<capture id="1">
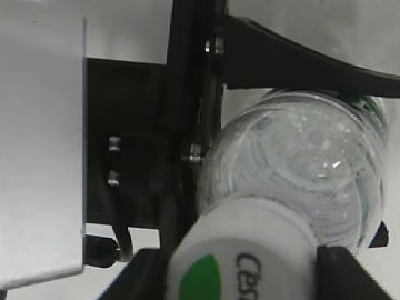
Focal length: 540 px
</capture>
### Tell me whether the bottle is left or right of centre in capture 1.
right

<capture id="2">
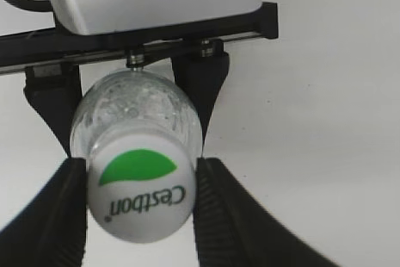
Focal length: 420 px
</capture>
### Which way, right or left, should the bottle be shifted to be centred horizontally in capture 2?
right

